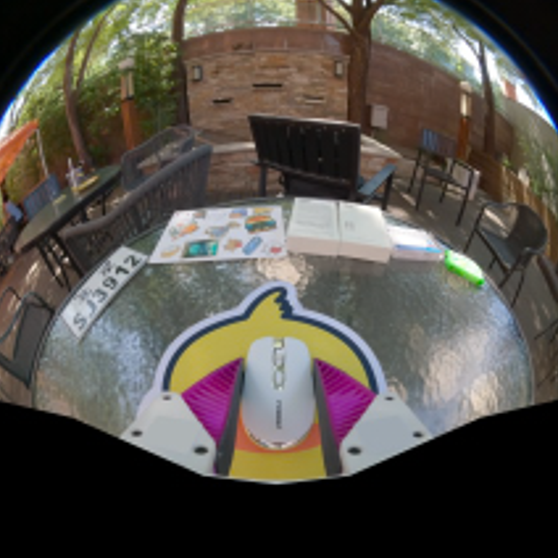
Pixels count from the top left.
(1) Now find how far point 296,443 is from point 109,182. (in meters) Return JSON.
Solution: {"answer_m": 1.084}
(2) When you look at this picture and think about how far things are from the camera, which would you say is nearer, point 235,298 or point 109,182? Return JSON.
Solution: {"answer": "point 235,298"}
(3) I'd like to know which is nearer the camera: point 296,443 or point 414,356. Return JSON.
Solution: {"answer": "point 296,443"}
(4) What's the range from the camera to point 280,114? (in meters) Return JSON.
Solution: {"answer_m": 2.976}
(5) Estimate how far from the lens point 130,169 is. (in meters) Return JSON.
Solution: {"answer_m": 1.439}
